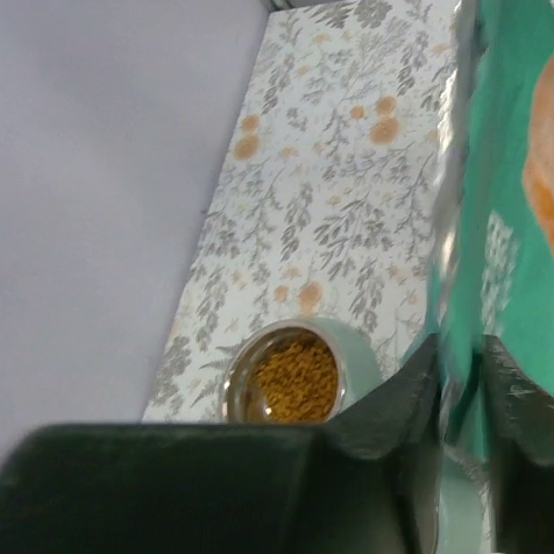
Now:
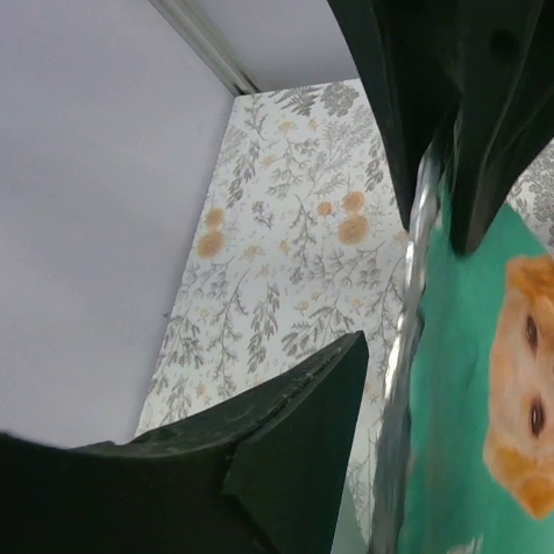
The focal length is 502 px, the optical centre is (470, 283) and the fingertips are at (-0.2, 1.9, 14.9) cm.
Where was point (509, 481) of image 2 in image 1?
[543, 218]
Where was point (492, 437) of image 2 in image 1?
[530, 167]
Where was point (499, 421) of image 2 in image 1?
[537, 157]
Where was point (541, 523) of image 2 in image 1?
out of view
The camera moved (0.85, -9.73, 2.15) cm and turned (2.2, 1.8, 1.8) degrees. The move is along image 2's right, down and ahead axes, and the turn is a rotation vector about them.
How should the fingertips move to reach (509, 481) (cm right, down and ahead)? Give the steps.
In image 1: (543, 218)
Lens distortion: small
Corrected for the turn = (543, 218) rotated by (-2.2, -1.8, -1.8) degrees = (525, 236)
Parallax in y = 236 - 481 = -245 px
Pixels from centre = 236 - 283 = -47 px
Depth = (focal length * move down - pixels from centre * move ahead) / parallax = (502 * (-9.73) - (-47) * 2.15) / (-245) = (-4884.46 - (-101.05)) / (-245) = -4783.41 / (-245) = 19.5 cm
Right of the camera = (x - centre x) * depth / focal length = (509 - 470) * 19.5 / 502 = 1.5 cm
Down from the camera = (y - centre y) * depth / focal length = (481 - 283) * 19.5 / 502 = 7.7 cm
Offset = (right, down, depth) - fingertips = (1.5, 7.7, 19.5) - (-0.2, 1.9, 14.9) = (1.7, 5.8, 4.6) cm
Between the fingers? no
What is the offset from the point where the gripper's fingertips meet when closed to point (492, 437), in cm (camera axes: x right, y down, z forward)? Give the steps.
In image 1: (530, 167)
Lens distortion: small
Corrected for the turn = (530, 167) rotated by (-2.2, -1.8, -1.8) degrees = (510, 186)
Parallax in y = 186 - 437 = -251 px
Pixels from centre = 186 - 283 = -97 px
Depth = (focal length * move down - pixels from centre * move ahead) / parallax = (502 * (-9.73) - (-97) * 2.15) / (-251) = (-4884.46 - (-208.55)) / (-251) = -4675.91 / (-251) = 18.6 cm
Right of the camera = (x - centre x) * depth / focal length = (492 - 470) * 18.6 / 502 = 0.8 cm
Down from the camera = (y - centre y) * depth / focal length = (437 - 283) * 18.6 / 502 = 5.7 cm
Offset = (right, down, depth) - fingertips = (0.8, 5.7, 18.6) - (-0.2, 1.9, 14.9) = (1.0, 3.8, 3.7) cm
Between the fingers? no
